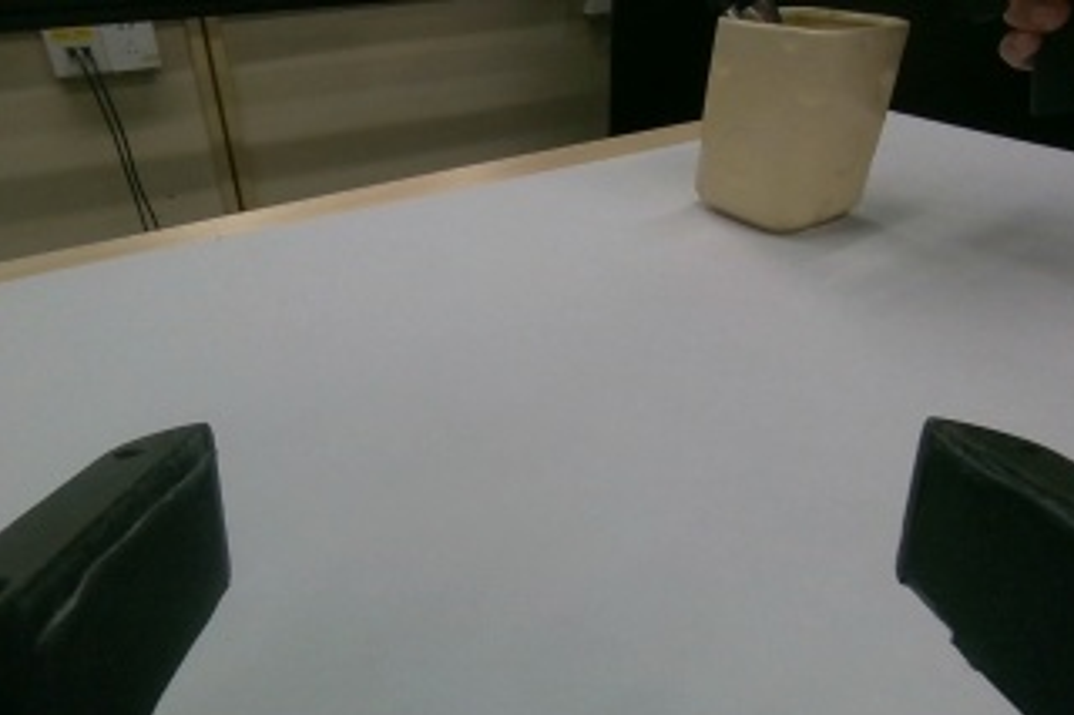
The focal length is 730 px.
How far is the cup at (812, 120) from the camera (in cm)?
39.9
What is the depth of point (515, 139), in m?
1.779
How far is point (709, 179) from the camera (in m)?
0.439
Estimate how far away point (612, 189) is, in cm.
48.4
